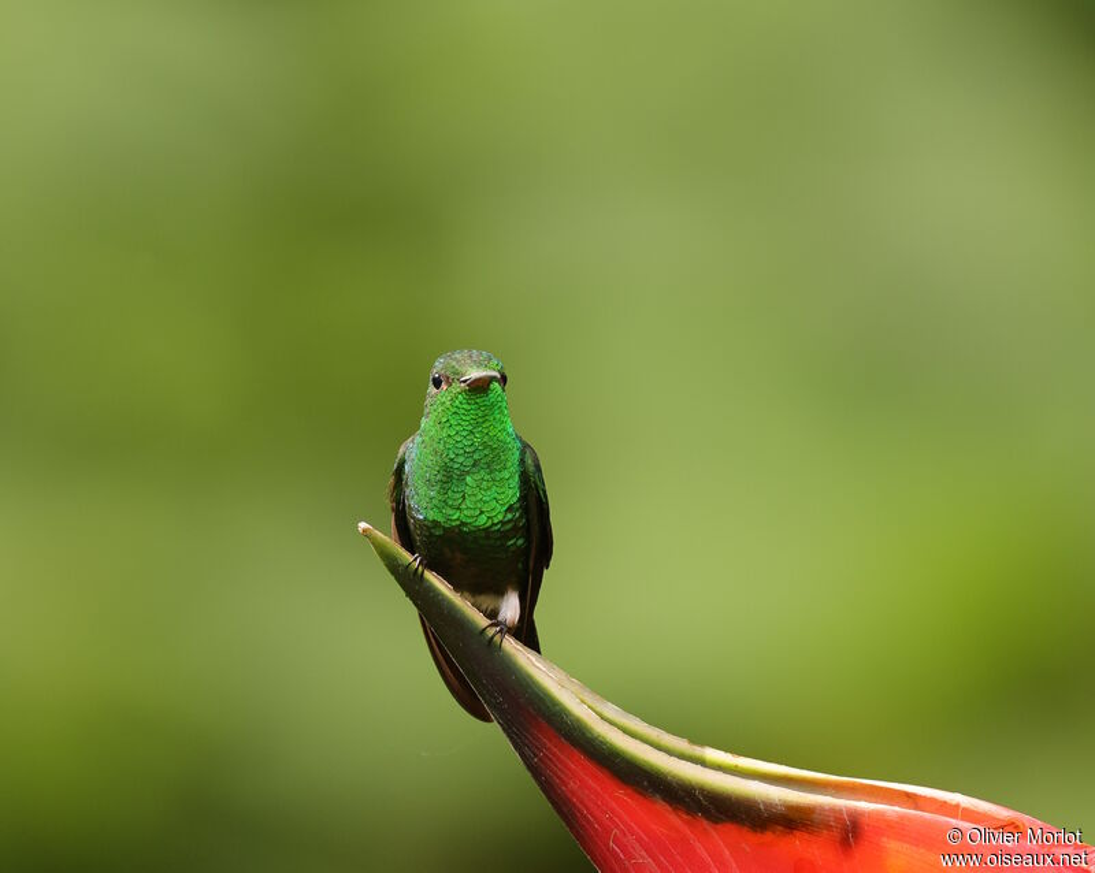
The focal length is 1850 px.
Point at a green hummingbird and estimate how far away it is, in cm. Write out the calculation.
Position in the image: (472, 505)
Edges: (456, 352), (489, 719)
Size in the image = sqrt((489 - 456)^2 + (719 - 352)^2) = 368 px
True size ≈ 8.0 cm
Depth = focal length * true size / size in the image = 1850 * 8.0 / 368 = 40.2 cm
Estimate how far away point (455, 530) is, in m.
0.403
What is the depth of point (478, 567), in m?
0.416
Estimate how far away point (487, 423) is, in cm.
38.9
